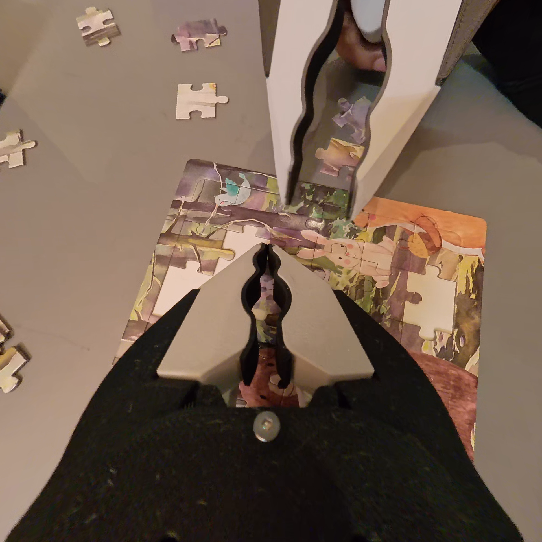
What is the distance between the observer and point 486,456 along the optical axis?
0.13 meters

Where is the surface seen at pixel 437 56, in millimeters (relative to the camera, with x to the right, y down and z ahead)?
(65, -84, 89)

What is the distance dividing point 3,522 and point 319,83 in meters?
0.35

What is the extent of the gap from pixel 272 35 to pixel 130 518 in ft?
0.56

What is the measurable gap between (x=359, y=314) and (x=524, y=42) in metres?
0.23

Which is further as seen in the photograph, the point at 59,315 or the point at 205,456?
the point at 59,315

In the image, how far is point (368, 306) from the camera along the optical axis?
0.15m

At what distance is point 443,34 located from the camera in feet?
0.28

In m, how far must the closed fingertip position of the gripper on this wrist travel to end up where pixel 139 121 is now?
0.15

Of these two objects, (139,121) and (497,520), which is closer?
(497,520)

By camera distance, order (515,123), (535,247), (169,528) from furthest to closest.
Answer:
(515,123), (535,247), (169,528)

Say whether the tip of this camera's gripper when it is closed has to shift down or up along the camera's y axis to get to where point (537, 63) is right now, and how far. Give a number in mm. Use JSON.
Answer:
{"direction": "up", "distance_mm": 125}

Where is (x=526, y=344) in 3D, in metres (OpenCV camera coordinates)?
(0.157, 0.045, 0.140)

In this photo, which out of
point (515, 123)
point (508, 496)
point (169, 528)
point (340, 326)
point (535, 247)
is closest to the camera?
point (169, 528)

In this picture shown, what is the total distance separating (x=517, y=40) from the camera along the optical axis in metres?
0.15

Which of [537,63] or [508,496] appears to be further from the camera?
[537,63]

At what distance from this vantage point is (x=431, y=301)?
0.15m

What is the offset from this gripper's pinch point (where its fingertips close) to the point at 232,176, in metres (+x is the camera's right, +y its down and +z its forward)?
(-0.028, -0.055, 0.016)

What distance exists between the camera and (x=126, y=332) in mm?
146

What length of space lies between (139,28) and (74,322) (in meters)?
0.26

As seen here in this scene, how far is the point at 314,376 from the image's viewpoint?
0.07 metres

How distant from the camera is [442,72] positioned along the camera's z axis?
9.0 centimetres

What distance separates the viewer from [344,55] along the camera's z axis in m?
0.15

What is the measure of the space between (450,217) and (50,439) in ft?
0.95

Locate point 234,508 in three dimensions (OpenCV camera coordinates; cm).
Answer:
(-0.6, 4.1, 3.9)

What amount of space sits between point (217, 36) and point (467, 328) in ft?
0.98

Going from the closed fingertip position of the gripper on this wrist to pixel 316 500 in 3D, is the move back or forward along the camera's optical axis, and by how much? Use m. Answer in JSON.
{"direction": "back", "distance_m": 0.112}
